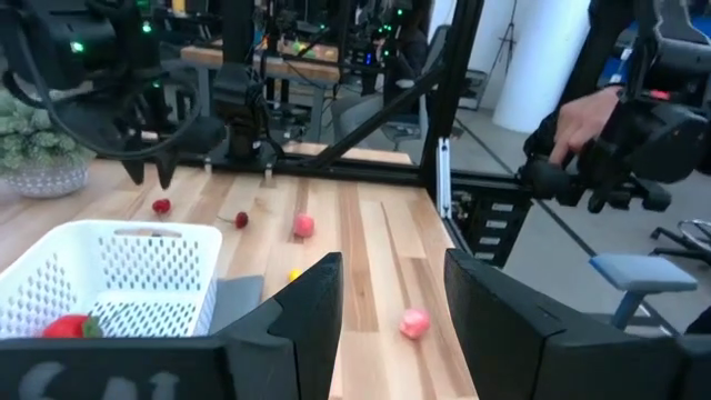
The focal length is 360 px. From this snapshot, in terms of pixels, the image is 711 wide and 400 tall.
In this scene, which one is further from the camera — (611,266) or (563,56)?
(563,56)

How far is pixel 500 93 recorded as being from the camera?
4.849 metres

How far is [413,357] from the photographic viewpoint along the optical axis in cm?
36.4

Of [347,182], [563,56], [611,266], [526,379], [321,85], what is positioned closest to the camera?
[526,379]

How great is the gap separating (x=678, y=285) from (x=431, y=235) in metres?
0.583

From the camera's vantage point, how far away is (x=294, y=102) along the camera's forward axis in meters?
3.200

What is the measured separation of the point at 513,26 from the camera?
4.532 m

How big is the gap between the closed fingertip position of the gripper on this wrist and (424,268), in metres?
0.401

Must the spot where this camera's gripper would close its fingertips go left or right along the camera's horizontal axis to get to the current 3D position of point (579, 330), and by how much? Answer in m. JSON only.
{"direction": "right", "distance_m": 0.026}

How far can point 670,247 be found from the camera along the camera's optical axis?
8.310ft

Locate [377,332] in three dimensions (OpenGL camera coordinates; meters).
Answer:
(0.019, -0.139, -0.385)

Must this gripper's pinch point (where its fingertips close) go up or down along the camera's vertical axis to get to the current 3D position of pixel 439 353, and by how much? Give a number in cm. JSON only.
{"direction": "down", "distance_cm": 13.8}

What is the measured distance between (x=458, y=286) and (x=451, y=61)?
0.596 m

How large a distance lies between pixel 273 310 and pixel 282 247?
1.432 ft

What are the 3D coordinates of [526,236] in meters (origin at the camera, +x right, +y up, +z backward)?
(1.116, -0.218, -2.398)

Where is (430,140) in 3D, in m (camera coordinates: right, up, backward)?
(0.136, 0.120, -0.684)

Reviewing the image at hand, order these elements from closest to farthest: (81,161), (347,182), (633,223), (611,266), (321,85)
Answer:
1. (81,161)
2. (347,182)
3. (611,266)
4. (321,85)
5. (633,223)

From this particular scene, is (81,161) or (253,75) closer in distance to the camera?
(81,161)

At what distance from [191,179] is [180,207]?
93 millimetres

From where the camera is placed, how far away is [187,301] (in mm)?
378

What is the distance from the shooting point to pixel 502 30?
459.7 centimetres

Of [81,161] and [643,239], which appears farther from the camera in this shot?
[643,239]

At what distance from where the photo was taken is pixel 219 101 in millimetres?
584

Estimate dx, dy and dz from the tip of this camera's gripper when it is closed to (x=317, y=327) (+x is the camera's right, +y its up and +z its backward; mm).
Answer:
(-18, -5, 39)

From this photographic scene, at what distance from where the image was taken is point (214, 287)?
33.8cm

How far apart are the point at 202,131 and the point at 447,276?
1.241ft

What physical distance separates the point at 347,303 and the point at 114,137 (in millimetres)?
296
